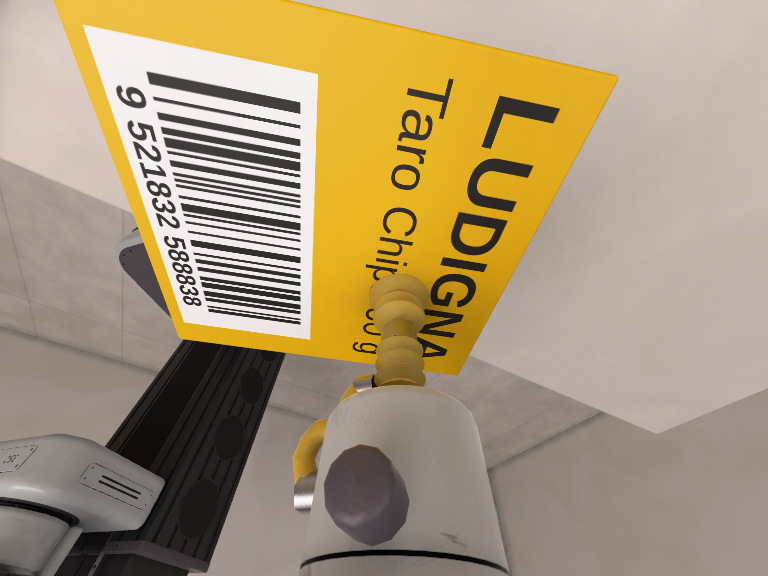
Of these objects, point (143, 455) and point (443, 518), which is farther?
point (143, 455)

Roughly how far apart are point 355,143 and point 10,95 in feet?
1.27

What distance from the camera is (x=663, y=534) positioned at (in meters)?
1.44

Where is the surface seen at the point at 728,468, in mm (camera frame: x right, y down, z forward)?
(1537, 805, 1339)

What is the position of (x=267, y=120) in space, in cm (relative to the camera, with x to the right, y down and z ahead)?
(-3.3, -4.8, 8.5)

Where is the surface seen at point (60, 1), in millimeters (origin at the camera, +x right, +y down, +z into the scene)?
(-77, -68, 71)

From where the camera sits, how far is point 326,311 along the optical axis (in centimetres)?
13.1

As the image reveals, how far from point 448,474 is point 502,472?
2.84 m

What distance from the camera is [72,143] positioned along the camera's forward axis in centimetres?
28.7

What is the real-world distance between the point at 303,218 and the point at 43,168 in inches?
15.19

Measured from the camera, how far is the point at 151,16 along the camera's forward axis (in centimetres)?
7.2

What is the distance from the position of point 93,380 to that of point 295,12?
2218 millimetres

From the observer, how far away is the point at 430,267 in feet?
0.38

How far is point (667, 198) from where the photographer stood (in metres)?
0.30

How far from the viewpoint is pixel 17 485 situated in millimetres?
466

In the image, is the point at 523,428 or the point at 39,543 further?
the point at 523,428

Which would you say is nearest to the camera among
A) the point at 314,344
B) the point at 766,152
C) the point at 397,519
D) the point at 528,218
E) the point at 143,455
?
the point at 397,519

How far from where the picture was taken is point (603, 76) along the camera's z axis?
7.7 cm

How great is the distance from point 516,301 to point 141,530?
823 millimetres

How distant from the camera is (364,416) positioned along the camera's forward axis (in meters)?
0.07

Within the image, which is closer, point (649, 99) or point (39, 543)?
point (649, 99)

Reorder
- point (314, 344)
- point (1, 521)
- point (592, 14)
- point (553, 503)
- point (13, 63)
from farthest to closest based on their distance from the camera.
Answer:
point (553, 503)
point (1, 521)
point (13, 63)
point (592, 14)
point (314, 344)

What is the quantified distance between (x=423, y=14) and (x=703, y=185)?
310mm
